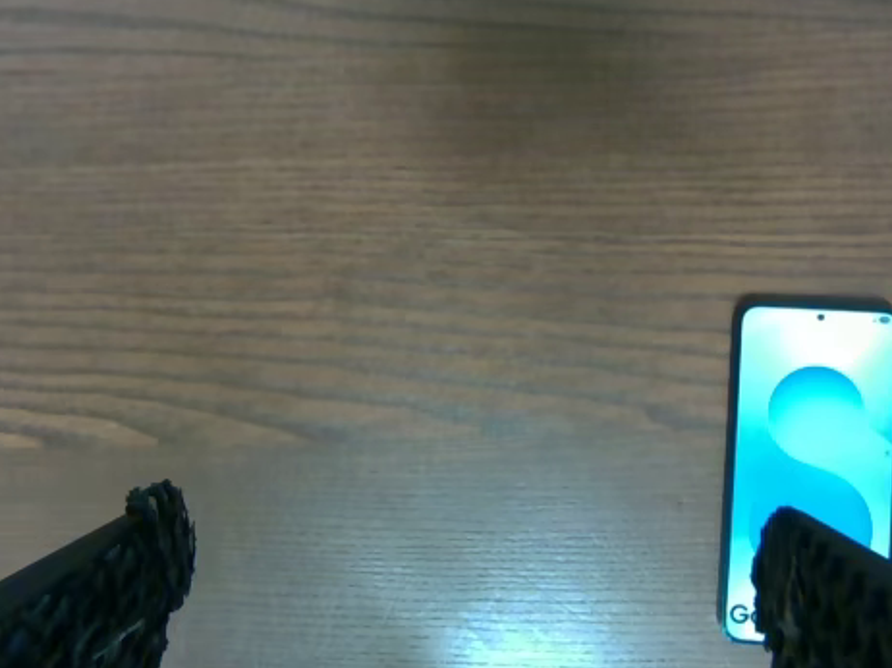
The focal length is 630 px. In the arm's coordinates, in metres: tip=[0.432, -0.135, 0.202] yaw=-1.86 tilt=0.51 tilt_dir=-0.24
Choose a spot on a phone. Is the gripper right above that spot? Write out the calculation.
Phone: at (811, 456)
Spot straight below the gripper: (481, 418)
Error right in the picture ≈ 0.154 m
Error up in the picture ≈ -0.015 m
Picture right, in the arm's axes = (cos(yaw), sin(yaw)) = (cos(-1.86), sin(-1.86)) = (-0.285, -0.958)
Picture up, in the arm's axes = (-sin(yaw), cos(yaw)) = (0.958, -0.285)
Move = error right · picture right + error up · picture up = 0.154 · (-0.285, -0.958) + (-0.015) · (0.958, -0.285) = (-0.058, -0.143) m
Target = tip + move = (0.432, -0.135) + (-0.058, -0.143) = (0.374, -0.278) m
Distance to move = √((-0.058)² + (-0.143)²) = 0.154 m
Lined up (within 0.02 m)? 0.154 ≥ 0.02, so no
